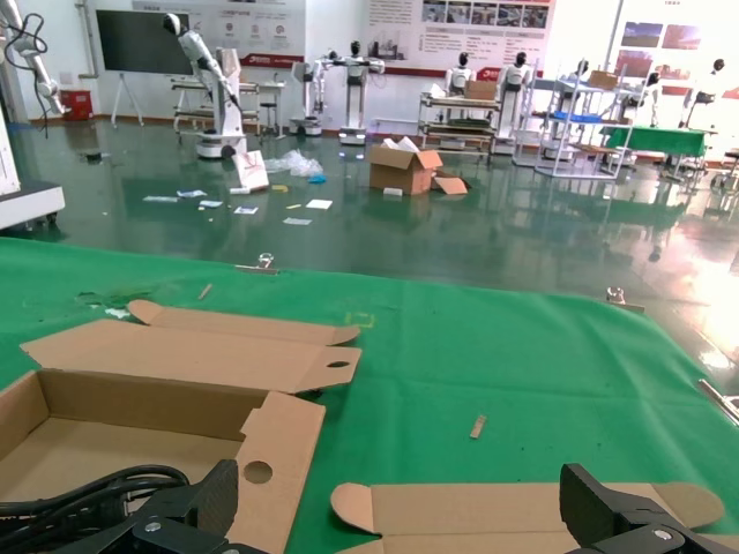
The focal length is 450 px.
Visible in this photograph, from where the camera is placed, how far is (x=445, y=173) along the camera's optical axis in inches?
179.53

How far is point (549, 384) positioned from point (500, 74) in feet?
17.961

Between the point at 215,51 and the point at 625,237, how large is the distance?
431.0 cm

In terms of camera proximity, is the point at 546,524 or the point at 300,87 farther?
the point at 300,87

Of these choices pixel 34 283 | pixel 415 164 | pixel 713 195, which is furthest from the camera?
pixel 713 195

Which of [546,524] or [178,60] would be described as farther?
[178,60]

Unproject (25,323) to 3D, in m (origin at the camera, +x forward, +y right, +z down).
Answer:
(0.554, -0.429, 0.054)

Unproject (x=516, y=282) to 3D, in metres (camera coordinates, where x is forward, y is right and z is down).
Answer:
(2.645, 0.846, 0.013)

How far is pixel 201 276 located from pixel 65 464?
387 mm

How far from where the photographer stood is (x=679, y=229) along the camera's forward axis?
11.992ft

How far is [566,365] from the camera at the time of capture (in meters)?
0.549

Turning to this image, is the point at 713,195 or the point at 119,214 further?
the point at 713,195

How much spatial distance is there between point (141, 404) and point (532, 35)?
6.031 meters

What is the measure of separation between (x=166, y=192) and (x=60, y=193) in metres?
1.040

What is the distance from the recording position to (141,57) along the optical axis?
17.832 feet

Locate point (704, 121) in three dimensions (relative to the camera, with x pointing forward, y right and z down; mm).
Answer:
(4970, 3701, -1761)

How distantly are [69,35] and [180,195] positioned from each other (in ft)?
11.294

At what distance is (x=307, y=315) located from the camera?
2.080ft

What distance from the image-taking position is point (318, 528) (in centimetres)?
33.3

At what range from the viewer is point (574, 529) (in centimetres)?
14.2

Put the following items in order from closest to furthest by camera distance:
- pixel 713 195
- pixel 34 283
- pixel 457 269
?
1. pixel 34 283
2. pixel 457 269
3. pixel 713 195

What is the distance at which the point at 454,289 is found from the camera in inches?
28.89

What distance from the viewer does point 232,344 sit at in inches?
20.70
